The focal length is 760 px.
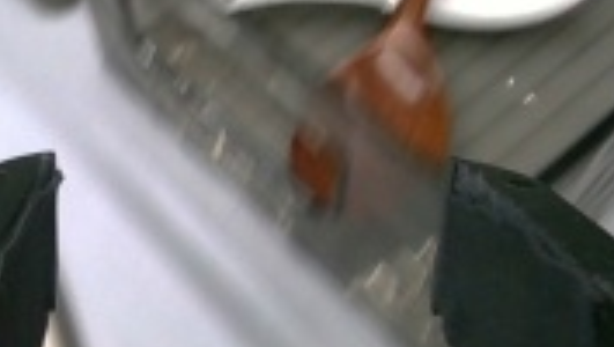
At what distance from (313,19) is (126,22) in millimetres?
77

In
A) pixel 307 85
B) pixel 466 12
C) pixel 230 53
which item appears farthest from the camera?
pixel 466 12

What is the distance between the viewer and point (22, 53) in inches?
10.24

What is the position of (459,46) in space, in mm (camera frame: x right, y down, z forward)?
(49, -42, 260)

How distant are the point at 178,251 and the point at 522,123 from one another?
11.1cm

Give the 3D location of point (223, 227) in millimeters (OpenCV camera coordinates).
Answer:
(-25, 16, 221)

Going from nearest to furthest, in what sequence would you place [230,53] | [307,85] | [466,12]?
1. [307,85]
2. [230,53]
3. [466,12]

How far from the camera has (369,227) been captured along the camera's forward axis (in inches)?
6.82

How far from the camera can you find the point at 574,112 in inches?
9.62

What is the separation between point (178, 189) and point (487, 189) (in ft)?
0.48

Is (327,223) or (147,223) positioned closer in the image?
(327,223)

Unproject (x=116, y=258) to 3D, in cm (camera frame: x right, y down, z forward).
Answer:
(-5.6, 2.5, 21.5)

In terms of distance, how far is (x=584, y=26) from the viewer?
0.26 meters

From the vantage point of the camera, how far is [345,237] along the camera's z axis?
0.613 ft

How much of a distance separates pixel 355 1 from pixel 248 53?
0.374ft

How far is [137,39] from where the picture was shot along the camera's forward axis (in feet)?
0.70

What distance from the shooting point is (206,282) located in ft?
0.69

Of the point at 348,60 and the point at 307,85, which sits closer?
the point at 307,85

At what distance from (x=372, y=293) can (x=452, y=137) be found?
0.07 m

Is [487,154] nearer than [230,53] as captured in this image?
No

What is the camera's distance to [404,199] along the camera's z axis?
0.508ft

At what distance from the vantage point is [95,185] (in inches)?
9.00

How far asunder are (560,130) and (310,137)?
0.10 meters
